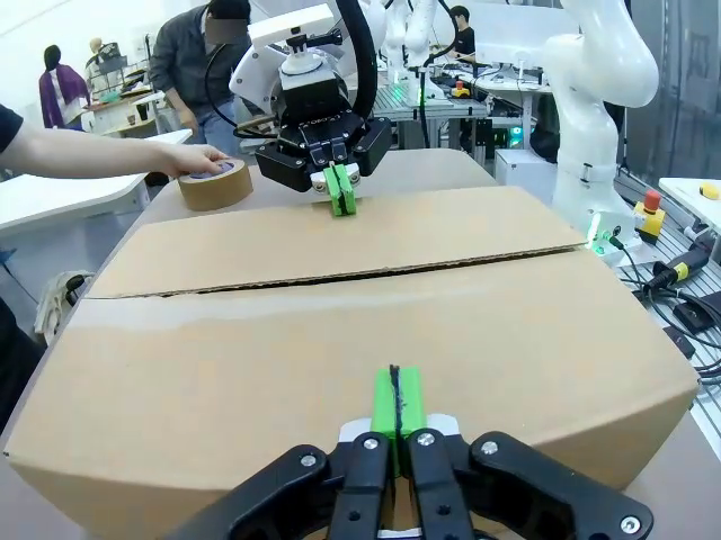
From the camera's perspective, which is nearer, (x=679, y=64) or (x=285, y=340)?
(x=285, y=340)

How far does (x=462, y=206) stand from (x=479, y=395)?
19.0cm

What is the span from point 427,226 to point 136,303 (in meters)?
0.20

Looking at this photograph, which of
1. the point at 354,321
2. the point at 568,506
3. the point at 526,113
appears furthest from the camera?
the point at 526,113

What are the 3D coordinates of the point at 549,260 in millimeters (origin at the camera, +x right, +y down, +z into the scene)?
(117, -9, 233)

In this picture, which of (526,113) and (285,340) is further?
(526,113)

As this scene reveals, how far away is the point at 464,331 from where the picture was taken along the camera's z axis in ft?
0.59

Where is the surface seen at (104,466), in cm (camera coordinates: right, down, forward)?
(-10.2, 7.7, 12.8)

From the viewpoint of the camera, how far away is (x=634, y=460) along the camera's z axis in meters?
0.16

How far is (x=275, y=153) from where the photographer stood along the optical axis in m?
0.34

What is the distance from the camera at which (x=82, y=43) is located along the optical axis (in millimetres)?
3350

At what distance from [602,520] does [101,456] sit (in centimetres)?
17.2

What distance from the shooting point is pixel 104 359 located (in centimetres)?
17.5

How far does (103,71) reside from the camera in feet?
11.26

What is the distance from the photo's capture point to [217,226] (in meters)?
0.31

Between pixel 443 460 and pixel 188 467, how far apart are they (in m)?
0.10

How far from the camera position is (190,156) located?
0.61m

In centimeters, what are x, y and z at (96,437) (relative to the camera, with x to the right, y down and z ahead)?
(-11.1, 6.9, 13.8)

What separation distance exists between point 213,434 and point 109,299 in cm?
13.6

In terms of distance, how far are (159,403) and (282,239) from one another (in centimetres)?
15.4

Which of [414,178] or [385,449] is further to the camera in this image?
[414,178]

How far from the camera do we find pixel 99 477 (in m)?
0.12

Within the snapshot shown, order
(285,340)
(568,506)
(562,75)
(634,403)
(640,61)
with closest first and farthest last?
(568,506)
(634,403)
(285,340)
(640,61)
(562,75)
